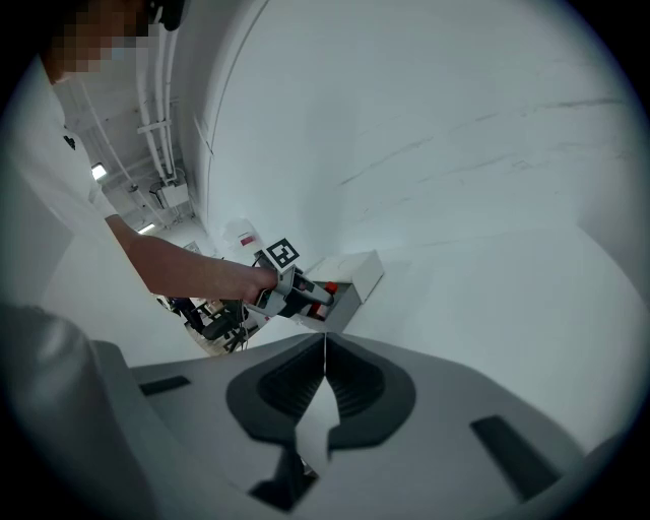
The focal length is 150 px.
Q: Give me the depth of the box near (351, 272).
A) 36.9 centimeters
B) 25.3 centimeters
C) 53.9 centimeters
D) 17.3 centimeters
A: A)
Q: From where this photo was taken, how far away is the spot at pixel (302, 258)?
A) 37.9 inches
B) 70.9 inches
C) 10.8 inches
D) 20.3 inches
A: A)
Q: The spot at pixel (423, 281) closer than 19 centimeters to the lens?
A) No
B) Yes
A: A)
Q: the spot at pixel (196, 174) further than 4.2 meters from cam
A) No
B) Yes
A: A)
